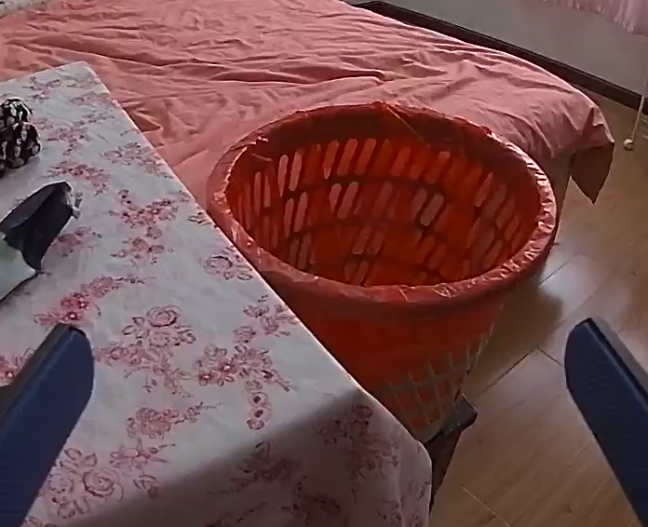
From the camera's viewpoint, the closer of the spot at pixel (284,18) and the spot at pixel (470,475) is the spot at pixel (470,475).
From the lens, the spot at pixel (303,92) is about 1.21 meters away.
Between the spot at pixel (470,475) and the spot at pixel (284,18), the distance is 1.42 meters.
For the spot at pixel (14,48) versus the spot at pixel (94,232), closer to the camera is the spot at pixel (94,232).
